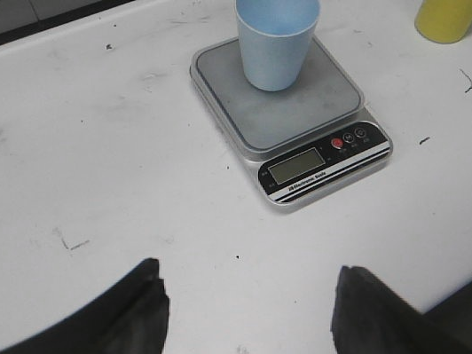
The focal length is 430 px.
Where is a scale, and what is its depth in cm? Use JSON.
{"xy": [306, 139], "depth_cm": 43.1}
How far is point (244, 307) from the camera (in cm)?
37.5
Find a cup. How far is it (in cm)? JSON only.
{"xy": [272, 70], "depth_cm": 40.9}
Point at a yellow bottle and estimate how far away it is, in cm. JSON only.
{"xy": [444, 21], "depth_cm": 52.0}
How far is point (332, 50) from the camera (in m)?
0.530
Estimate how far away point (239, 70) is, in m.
0.455
